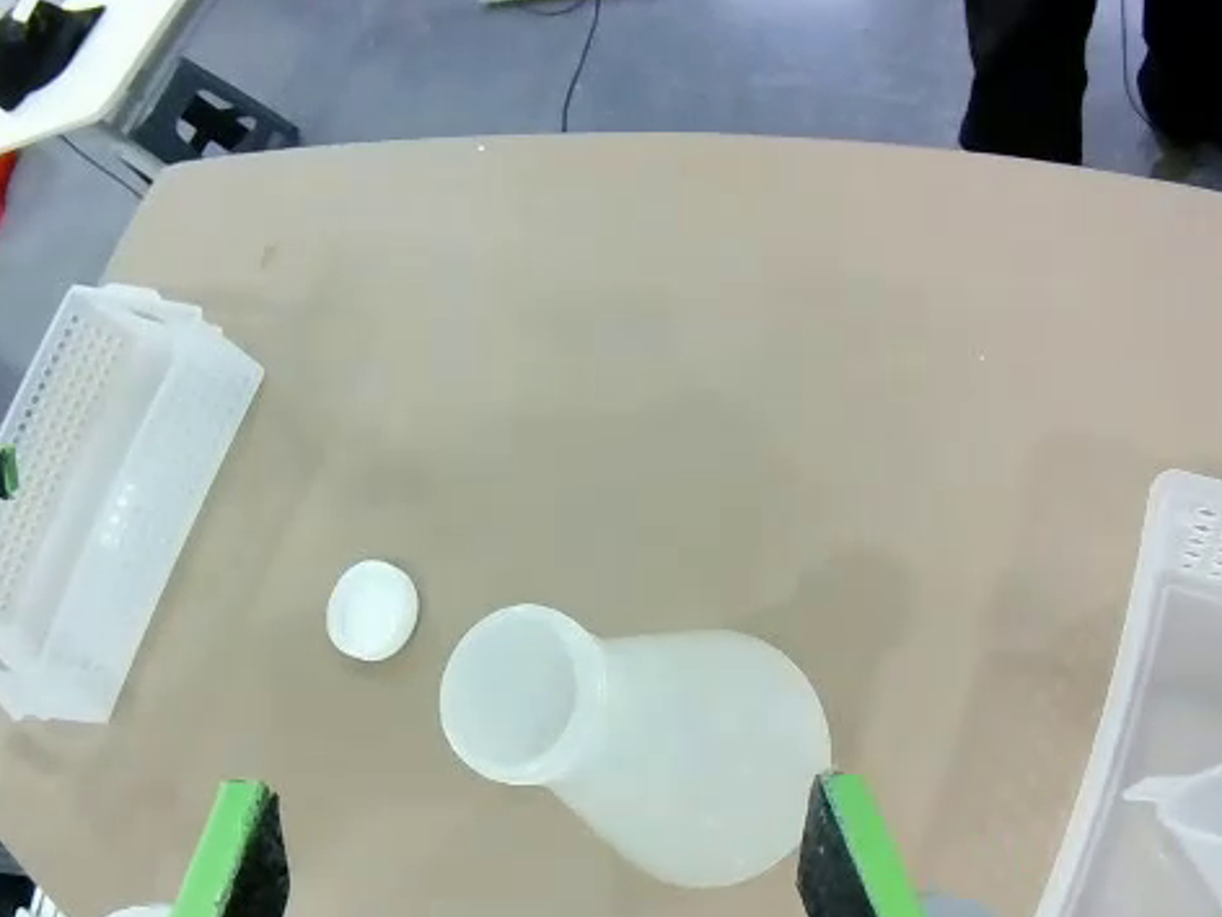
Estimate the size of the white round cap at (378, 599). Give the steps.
True span ≈ 5.3 cm
Opposite edges: (350, 657), (395, 567)
Apparent span = √((395 − 350)² + (657 − 567)²) = 101 px
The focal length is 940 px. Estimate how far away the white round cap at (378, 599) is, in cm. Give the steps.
Depth = focal length × true span ÷ apparent span = 940 × 5.3 ÷ 101 = 49.3 cm
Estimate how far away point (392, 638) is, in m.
0.474
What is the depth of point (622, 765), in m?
0.244
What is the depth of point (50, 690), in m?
0.543
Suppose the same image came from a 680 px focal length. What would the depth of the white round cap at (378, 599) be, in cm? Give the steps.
Depth = focal length × true span ÷ apparent span = 680 × 5.3 ÷ 101 = 35.7 cm
